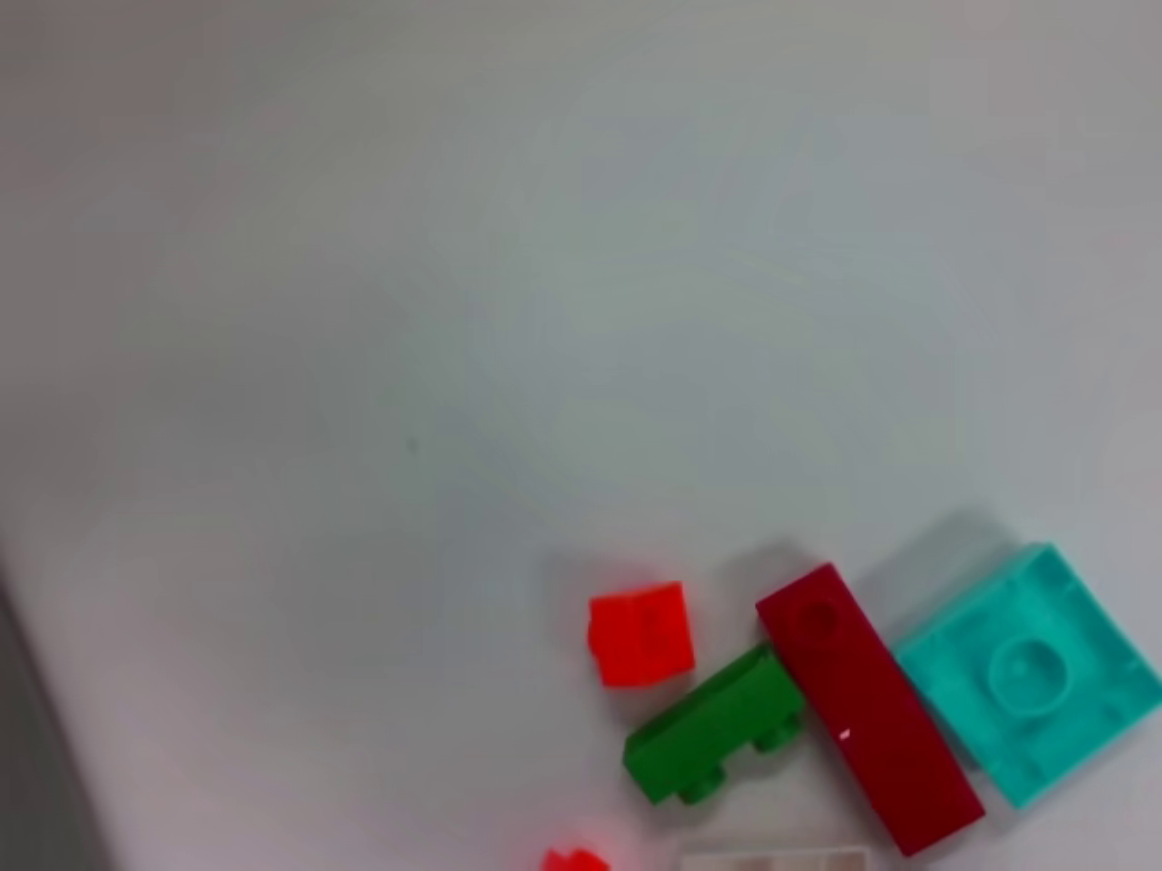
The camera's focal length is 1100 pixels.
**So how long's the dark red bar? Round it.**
2 inches.

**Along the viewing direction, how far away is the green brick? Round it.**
7 inches.

